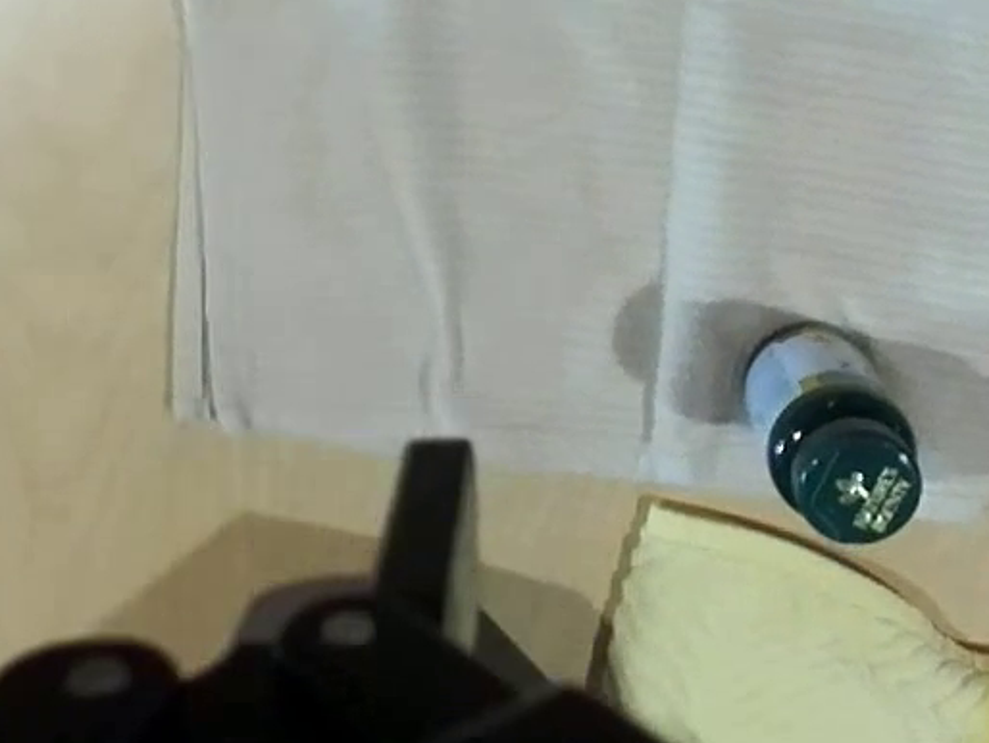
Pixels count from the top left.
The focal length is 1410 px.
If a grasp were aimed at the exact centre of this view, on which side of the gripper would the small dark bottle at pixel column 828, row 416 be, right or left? Right.
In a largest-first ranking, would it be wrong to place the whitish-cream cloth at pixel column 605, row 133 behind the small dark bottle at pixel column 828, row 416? Yes.
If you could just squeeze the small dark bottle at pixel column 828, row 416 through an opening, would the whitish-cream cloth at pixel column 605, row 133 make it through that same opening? No.
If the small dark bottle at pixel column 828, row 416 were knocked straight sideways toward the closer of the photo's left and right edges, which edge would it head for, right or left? Right.
